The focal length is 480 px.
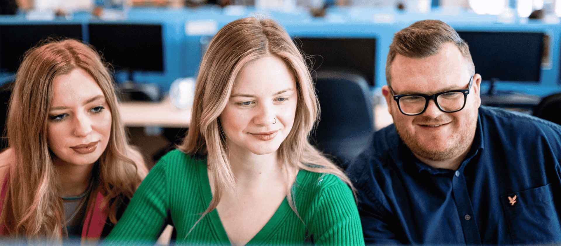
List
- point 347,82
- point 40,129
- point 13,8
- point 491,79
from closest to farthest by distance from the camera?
point 40,129, point 347,82, point 491,79, point 13,8

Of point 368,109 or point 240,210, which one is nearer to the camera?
point 240,210

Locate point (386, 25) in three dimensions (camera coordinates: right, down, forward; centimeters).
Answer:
(66, -60, 296)

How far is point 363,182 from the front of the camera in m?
1.13

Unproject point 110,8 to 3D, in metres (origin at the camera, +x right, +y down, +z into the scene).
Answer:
(-1.55, -1.04, 4.36)

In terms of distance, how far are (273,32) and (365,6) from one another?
4255mm

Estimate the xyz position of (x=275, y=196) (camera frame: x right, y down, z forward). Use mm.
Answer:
(-11, 161, 1043)

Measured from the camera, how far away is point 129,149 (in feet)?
4.11

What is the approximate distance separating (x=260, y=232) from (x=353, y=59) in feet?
6.94

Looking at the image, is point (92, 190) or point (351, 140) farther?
point (351, 140)

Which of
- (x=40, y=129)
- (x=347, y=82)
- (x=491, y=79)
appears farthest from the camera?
(x=491, y=79)

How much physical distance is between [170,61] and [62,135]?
2.24 meters

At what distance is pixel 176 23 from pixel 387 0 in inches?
103

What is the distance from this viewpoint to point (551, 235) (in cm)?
104

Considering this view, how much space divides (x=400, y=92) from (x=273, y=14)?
8.01ft

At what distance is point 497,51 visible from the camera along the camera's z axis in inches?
111

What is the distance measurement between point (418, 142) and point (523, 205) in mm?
270

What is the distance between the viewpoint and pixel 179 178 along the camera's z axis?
3.51ft

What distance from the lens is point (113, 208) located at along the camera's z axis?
1.11 metres

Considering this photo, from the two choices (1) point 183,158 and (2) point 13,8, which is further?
(2) point 13,8

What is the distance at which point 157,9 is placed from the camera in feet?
12.5

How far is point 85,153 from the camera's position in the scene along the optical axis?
41.4 inches

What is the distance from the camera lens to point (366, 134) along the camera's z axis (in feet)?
7.52
